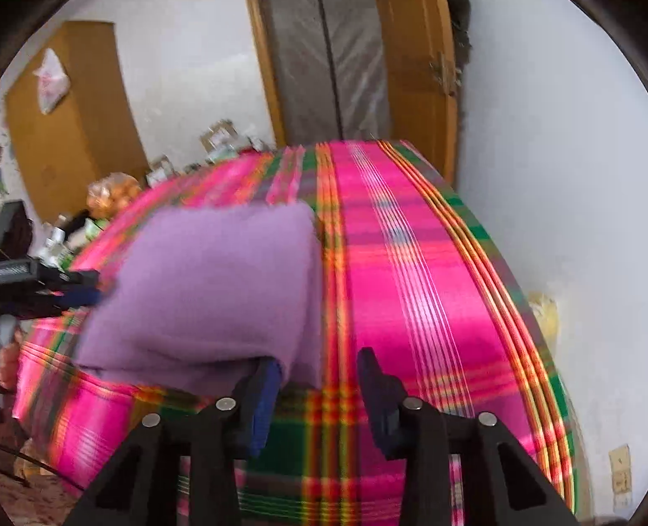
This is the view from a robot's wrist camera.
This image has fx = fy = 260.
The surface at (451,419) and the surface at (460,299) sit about 14.2 cm from each other.
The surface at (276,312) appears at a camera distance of 15.6 cm.
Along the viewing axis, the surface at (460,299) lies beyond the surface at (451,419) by 12.2 cm.
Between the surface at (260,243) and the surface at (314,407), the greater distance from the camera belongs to the surface at (260,243).
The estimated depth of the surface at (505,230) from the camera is 90.5 cm.
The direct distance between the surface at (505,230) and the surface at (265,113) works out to 148.2 cm.
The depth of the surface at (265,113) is 140.6 cm.
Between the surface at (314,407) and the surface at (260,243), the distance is 12.9 cm.
